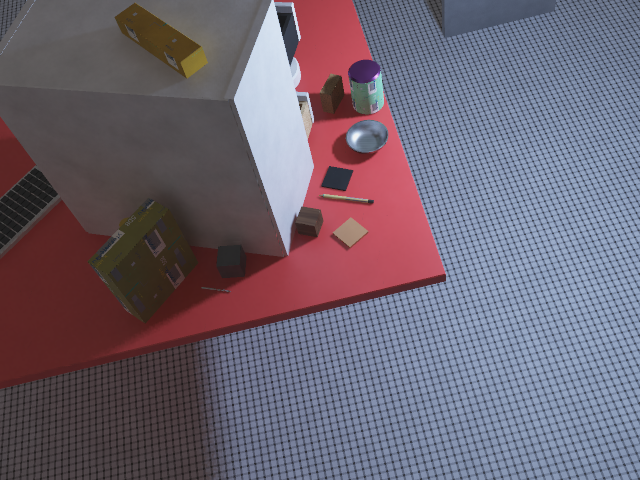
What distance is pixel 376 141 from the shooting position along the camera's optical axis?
1.648 metres

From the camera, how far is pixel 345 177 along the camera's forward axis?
5.263 ft

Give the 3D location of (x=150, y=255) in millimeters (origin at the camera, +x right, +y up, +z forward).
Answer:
(-325, -30, 1393)

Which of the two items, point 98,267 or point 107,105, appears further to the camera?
point 98,267

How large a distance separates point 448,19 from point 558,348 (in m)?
1.362

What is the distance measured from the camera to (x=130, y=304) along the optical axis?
140.9cm

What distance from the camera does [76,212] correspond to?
5.114 ft

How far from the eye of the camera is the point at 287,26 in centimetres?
143.4

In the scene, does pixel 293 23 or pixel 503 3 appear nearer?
pixel 293 23

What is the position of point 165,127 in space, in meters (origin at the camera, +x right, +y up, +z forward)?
(-0.262, 0.190, 1.229)

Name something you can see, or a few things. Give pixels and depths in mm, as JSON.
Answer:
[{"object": "box", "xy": [332, 93], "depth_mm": 1673}]

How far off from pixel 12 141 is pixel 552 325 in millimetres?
1574

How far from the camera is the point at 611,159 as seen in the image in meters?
2.431

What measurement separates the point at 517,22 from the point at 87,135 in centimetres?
206.6

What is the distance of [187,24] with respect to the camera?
125.0cm

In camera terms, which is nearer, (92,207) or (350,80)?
(92,207)

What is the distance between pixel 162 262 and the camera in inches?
56.47

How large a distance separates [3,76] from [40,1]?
0.194 m
